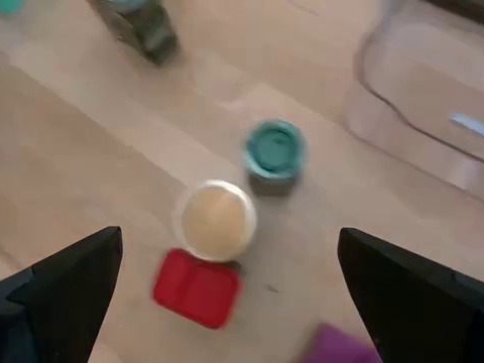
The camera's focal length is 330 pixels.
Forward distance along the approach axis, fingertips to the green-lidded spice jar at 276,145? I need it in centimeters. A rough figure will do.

In the pointing direction, the distance still to close between the jaws and the green-lidded spice jar at 276,145 is 13 cm.

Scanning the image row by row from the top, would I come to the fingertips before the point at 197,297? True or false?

True.

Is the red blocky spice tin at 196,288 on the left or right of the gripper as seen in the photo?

Relative to the gripper, the red blocky spice tin at 196,288 is on the left.

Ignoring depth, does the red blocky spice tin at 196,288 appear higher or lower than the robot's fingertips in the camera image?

The red blocky spice tin at 196,288 is lower in the camera image.

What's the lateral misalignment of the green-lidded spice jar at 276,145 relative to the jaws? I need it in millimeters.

I need to move sideways to line up with the green-lidded spice jar at 276,145, and the move is 45 mm to the right.

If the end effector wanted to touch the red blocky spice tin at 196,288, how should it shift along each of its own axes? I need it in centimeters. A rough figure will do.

The TCP reaches the red blocky spice tin at 196,288 after a tool-frame translation of 1 cm to the left, 11 cm down and 11 cm forward.

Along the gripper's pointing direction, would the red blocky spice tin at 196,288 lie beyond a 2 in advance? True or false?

true

